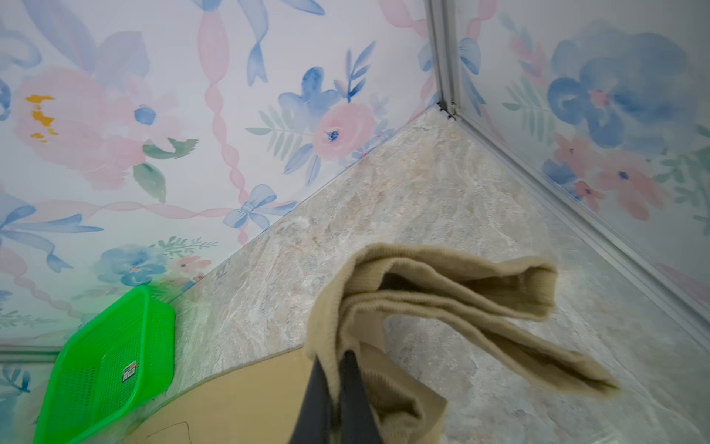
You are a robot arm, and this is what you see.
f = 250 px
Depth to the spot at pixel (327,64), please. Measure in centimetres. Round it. 43cm
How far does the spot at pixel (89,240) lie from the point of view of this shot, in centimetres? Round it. 50cm
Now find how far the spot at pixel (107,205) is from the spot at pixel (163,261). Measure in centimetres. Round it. 18cm
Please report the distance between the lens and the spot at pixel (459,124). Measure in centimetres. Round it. 51cm
